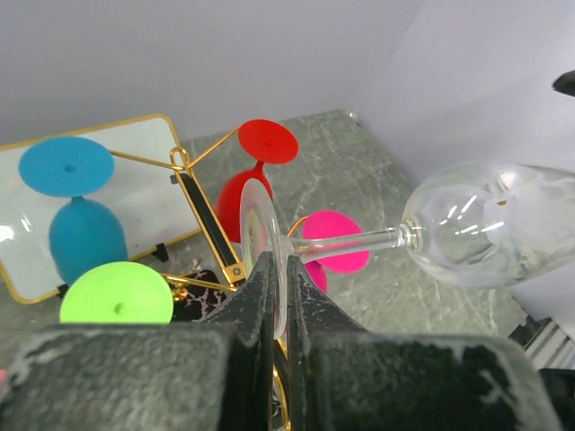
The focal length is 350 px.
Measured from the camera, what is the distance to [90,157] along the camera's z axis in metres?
0.327

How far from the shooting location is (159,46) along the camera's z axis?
0.563 meters

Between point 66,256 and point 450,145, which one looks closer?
point 66,256

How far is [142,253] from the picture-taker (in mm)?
563

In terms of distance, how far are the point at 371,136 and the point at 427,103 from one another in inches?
7.76

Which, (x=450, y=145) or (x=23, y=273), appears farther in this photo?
(x=450, y=145)

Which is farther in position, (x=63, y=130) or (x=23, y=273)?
(x=63, y=130)

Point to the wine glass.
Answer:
[490, 225]

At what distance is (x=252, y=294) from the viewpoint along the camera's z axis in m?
0.098

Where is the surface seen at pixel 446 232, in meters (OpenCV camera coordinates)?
(0.077, 0.007, 0.170)

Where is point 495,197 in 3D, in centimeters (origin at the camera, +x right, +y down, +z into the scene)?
(9.9, -0.9, 16.5)

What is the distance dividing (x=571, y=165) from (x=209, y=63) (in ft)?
2.347

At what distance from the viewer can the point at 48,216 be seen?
19.29 inches

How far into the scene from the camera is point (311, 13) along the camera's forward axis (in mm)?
669

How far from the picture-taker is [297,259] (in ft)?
0.455

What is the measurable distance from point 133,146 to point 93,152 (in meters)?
0.247

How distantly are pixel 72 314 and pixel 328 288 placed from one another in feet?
1.580

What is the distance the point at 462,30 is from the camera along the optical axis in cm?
75.3
